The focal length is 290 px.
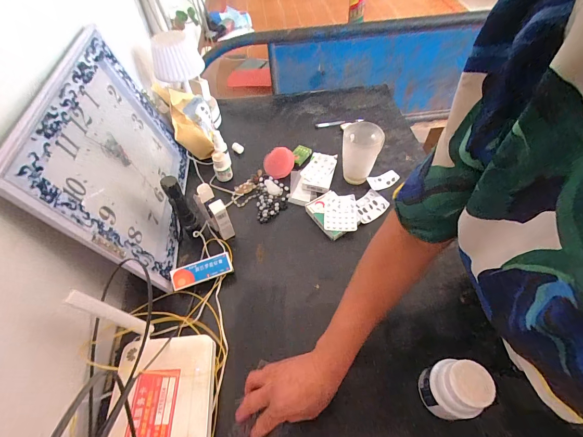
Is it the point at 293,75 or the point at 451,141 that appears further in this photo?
the point at 293,75

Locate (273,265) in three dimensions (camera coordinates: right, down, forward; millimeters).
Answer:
(-36, 92, 576)

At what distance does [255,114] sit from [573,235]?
84.3cm

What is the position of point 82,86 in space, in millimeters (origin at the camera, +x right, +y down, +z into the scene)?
(-319, -202, 449)

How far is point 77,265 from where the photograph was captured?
42.6 centimetres

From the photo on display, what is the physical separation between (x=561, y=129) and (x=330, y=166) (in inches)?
20.54

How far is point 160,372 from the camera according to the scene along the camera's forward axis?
0.423 metres

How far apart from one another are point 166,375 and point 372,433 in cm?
31.6

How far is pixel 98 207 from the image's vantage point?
44.5 centimetres

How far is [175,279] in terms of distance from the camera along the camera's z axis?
0.530m

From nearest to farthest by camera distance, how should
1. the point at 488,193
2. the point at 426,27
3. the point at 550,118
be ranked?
the point at 550,118 < the point at 488,193 < the point at 426,27

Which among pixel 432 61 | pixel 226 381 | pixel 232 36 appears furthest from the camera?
pixel 232 36

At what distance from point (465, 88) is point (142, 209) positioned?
527 mm

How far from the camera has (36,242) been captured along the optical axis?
36.6 centimetres

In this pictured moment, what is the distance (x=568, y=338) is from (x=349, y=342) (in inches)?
8.57

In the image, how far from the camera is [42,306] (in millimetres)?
372

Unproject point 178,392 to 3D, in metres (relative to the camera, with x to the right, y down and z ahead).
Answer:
(-0.159, 0.245, 0.414)

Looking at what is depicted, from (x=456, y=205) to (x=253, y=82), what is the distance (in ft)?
3.422

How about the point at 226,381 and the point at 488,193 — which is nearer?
the point at 488,193

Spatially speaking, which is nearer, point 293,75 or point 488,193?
point 488,193

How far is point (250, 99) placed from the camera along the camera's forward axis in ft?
2.890

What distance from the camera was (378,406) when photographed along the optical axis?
1.504 ft

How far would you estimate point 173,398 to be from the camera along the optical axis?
0.410 metres
